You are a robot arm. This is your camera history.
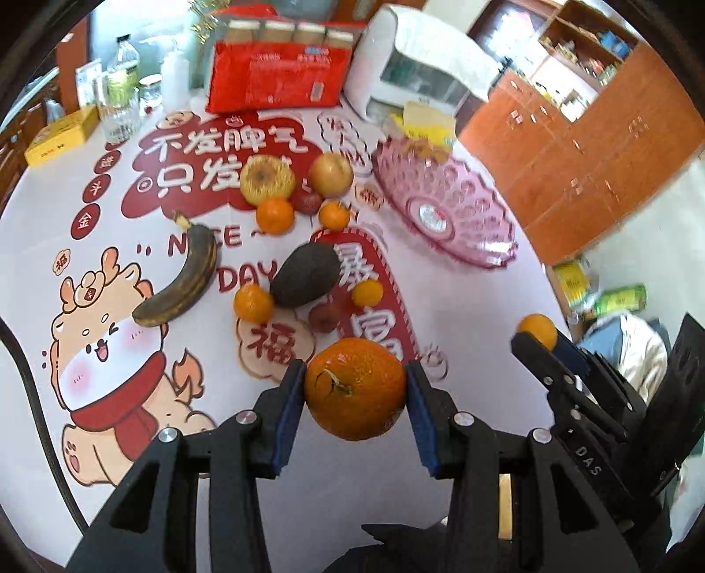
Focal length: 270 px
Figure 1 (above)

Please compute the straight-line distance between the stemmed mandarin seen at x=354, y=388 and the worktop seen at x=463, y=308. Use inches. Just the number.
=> 12.8
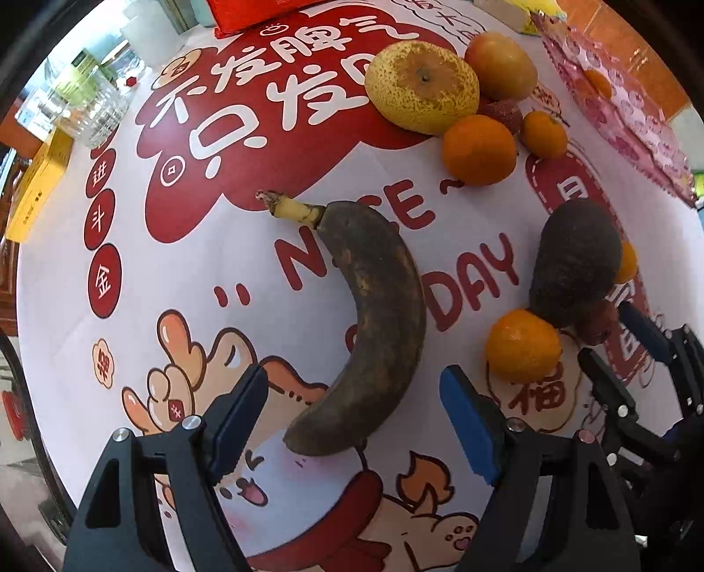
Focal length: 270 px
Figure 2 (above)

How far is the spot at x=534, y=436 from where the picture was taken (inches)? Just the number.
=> 2.4
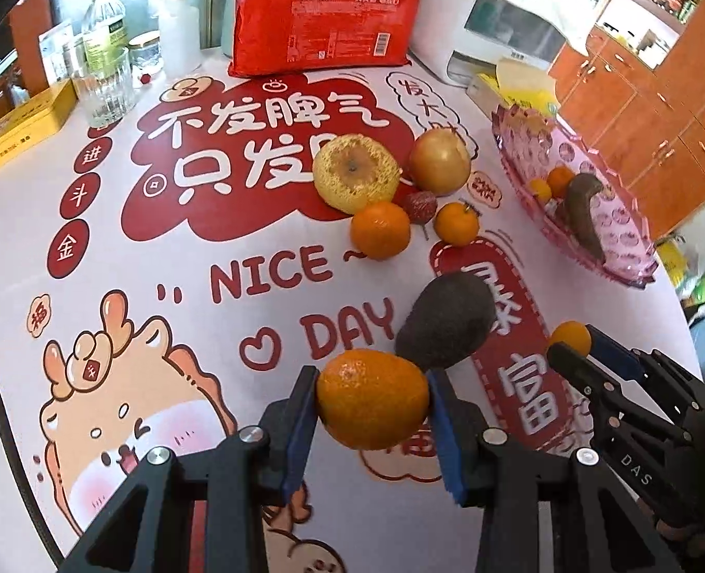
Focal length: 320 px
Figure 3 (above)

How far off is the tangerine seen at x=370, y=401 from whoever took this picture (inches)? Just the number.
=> 3.7
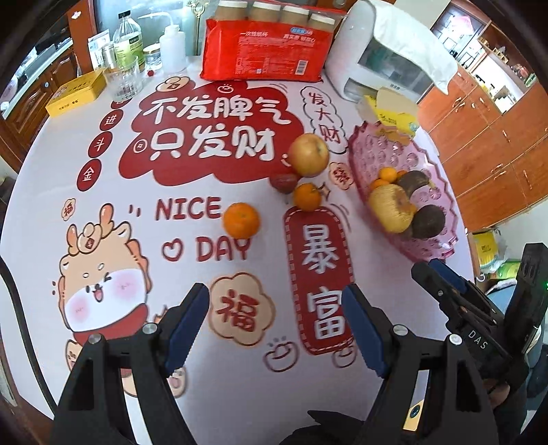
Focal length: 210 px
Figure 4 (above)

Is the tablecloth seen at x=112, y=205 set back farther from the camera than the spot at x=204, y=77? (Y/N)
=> N
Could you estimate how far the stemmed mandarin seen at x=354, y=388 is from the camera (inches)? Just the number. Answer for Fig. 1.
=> 3.7
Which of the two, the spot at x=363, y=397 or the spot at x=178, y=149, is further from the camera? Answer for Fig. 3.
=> spot at x=178, y=149
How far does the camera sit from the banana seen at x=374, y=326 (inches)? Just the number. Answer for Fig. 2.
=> 4.6
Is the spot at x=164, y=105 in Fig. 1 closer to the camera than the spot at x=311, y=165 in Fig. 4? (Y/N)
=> N
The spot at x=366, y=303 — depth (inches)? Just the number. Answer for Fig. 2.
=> 4.7
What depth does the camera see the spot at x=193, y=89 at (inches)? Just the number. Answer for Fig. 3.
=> 13.1
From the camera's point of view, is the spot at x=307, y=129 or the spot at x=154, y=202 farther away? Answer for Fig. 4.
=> spot at x=307, y=129
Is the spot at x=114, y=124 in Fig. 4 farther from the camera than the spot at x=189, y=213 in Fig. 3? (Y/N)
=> Y
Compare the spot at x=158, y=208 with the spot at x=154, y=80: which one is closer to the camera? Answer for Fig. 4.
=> spot at x=158, y=208
